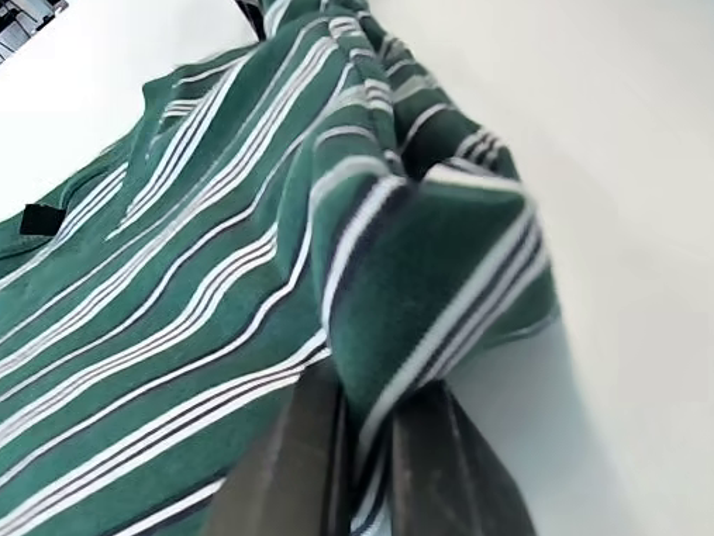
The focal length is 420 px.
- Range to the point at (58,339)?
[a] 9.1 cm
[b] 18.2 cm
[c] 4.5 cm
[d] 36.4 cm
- b
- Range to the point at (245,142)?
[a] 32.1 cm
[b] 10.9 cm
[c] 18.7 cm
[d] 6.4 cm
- c
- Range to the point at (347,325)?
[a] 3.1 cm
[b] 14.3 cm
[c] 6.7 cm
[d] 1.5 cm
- c
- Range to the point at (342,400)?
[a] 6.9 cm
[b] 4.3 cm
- a
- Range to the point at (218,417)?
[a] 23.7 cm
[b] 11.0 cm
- b
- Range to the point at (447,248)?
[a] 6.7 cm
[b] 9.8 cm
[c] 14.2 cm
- a
